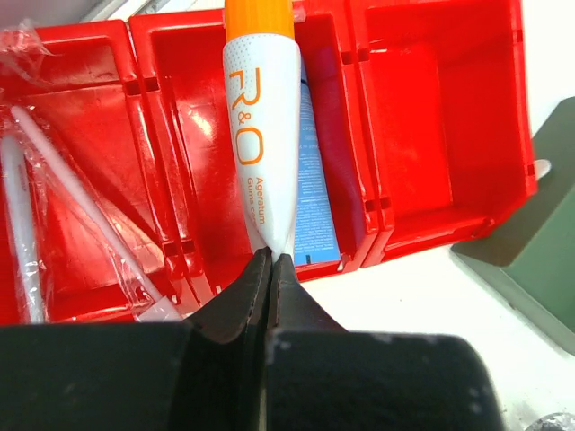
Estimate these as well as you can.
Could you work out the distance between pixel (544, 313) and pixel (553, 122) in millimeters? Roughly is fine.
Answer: 169 mm
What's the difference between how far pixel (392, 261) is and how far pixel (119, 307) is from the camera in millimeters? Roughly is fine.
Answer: 90 mm
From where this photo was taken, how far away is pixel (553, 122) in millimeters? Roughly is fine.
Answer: 313 mm
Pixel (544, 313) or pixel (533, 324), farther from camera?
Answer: pixel (533, 324)
